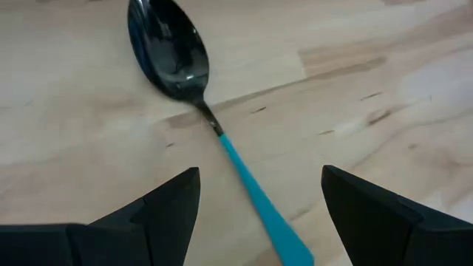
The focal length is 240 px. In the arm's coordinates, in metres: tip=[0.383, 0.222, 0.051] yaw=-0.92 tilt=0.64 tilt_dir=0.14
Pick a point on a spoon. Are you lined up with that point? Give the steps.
Spoon: pixel (166, 41)
Going straight down, the gripper lands at: (226, 179)
Gap right in the image ≈ -0.045 m
Gap up in the image ≈ 0.077 m
Image right, in the arm's axes = (cos(yaw), sin(yaw)) = (cos(-0.92), sin(-0.92)) = (0.606, -0.796)
Image up, in the arm's axes = (-sin(yaw), cos(yaw)) = (0.796, 0.606)
Move = gap right · image right + gap up · image up = -0.045 · (0.606, -0.796) + 0.077 · (0.796, 0.606) = (0.034, 0.082) m
New position = tip + move = (0.383, 0.222) + (0.034, 0.082) = (0.417, 0.304) m
Distance to move = √(0.034² + 0.082²) = 0.089 m
Lined up (within 0.02 m)? 0.089 ≥ 0.02, so no
